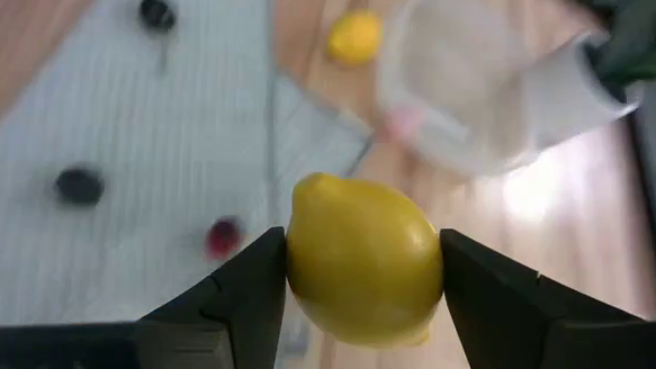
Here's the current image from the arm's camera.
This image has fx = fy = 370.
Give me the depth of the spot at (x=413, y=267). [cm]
8.9 centimeters.
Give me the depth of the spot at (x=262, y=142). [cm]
26.7 centimeters.
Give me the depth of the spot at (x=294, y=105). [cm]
29.1 centimeters.
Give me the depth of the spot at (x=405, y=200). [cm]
9.8 centimeters.
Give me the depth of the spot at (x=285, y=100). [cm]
28.8 centimeters.
